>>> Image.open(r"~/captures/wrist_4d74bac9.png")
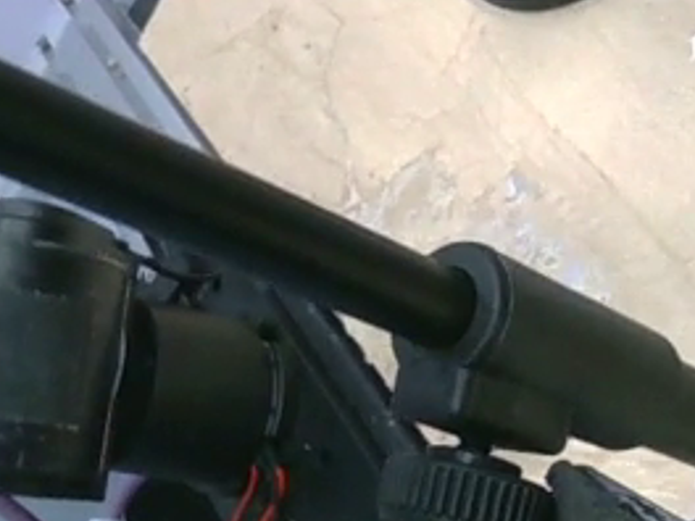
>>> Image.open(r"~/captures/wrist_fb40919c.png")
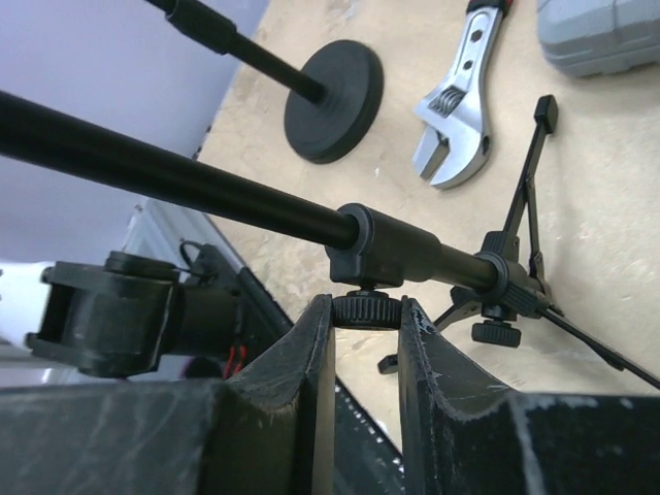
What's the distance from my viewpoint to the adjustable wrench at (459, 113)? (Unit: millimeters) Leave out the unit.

284

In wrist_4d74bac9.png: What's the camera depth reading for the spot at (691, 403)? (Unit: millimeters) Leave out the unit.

163

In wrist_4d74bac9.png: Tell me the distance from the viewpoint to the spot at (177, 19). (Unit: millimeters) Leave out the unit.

551

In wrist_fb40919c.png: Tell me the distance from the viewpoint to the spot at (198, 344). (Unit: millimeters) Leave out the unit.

382

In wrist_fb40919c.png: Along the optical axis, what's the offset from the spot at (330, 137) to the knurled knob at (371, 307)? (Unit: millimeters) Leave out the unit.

-245

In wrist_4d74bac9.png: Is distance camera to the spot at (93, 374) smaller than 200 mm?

No

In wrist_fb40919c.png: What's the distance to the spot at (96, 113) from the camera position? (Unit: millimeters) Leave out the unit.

561

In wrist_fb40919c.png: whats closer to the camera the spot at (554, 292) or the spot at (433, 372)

spot at (433, 372)

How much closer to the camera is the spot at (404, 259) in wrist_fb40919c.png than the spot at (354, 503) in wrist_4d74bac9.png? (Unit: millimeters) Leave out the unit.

242

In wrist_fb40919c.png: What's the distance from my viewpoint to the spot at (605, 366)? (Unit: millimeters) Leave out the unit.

208

